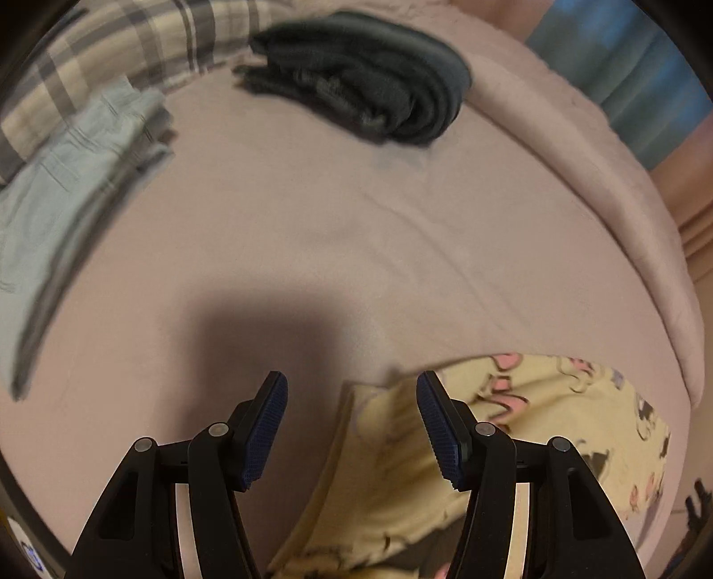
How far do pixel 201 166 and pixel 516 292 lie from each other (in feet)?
0.858

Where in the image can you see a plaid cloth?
(111, 58)

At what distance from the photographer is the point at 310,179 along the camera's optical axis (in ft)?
0.587

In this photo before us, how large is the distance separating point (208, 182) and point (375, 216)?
12.1cm

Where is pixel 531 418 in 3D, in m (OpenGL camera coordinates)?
(0.117, -0.078, -0.145)

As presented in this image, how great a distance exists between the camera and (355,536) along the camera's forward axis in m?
0.094

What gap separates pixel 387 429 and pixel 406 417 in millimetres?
11

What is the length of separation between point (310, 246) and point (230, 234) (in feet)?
0.165

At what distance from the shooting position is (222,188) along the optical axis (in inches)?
6.27

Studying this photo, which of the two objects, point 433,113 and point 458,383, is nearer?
point 458,383

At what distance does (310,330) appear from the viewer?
142 mm

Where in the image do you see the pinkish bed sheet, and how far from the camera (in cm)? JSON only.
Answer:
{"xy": [338, 231], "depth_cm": 16.8}

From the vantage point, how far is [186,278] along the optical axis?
133mm

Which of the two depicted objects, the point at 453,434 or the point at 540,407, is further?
the point at 540,407

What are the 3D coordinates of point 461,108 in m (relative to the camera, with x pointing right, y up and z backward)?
(0.152, 0.280, -0.302)

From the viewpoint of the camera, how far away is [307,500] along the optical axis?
11.0 cm

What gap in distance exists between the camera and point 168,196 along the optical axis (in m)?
0.147

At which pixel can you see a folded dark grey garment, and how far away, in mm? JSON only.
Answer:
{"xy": [370, 80], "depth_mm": 164}

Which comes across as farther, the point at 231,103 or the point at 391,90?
the point at 231,103

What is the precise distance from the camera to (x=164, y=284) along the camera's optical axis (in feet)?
0.421
